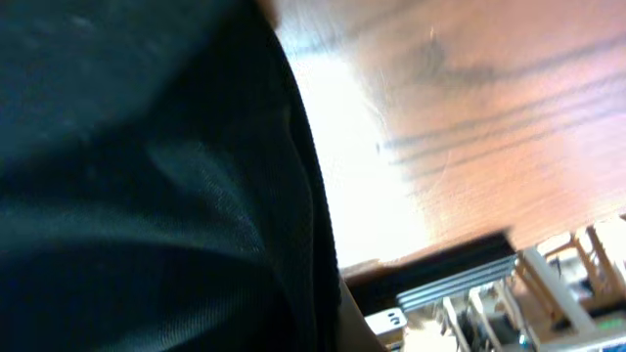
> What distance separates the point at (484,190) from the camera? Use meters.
0.201 m
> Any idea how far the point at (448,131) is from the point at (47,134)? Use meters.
0.162 m
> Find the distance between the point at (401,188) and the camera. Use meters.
0.179 m
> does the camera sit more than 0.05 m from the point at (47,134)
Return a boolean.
true
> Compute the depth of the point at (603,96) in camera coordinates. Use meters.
0.156 m
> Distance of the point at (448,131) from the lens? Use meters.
0.151 m
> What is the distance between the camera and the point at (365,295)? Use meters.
0.271 m
